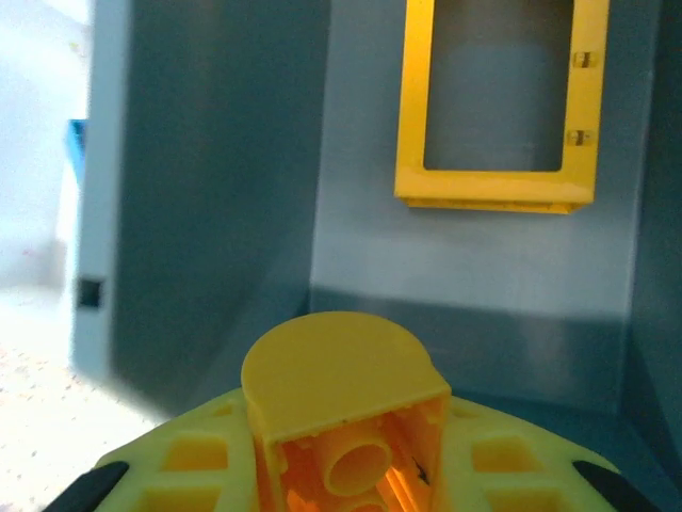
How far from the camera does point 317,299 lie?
18.8 cm

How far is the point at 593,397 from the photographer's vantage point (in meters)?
0.159

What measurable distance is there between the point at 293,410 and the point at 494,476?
0.100 feet

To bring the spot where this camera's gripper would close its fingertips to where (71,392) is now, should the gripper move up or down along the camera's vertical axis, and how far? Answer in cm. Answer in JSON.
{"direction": "down", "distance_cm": 4.0}

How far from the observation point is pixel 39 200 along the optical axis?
223 mm

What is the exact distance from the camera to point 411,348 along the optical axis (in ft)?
0.253

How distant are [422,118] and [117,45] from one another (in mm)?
97

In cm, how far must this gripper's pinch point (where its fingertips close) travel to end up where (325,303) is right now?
9.6

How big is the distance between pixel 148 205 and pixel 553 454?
0.090 meters

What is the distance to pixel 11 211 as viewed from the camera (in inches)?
8.28

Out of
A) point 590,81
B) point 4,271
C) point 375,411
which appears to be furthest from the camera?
point 4,271

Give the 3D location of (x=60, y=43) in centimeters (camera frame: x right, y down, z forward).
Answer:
(-14.6, -11.2, 21.3)

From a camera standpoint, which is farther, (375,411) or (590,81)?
(590,81)

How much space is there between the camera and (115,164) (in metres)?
0.083

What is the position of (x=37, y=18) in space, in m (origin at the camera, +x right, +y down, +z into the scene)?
(-0.147, -0.116, 0.199)

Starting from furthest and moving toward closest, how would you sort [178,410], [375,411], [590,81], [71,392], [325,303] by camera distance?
[71,392] > [325,303] > [590,81] > [178,410] > [375,411]

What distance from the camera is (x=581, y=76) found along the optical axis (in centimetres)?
13.1

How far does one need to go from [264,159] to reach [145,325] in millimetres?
70

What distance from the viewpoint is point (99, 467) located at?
60 millimetres

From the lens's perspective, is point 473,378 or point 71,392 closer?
point 473,378

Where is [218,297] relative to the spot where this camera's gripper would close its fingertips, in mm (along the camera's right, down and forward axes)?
(-37, -24, 28)

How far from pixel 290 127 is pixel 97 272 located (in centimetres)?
9.5

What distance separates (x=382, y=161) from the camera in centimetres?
18.1

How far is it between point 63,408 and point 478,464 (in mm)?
255

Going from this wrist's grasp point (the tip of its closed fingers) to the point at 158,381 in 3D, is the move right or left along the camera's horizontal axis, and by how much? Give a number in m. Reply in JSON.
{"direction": "left", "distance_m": 0.046}

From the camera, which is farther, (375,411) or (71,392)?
(71,392)

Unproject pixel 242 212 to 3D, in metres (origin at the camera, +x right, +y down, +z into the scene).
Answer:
(-0.031, -0.015, 0.129)
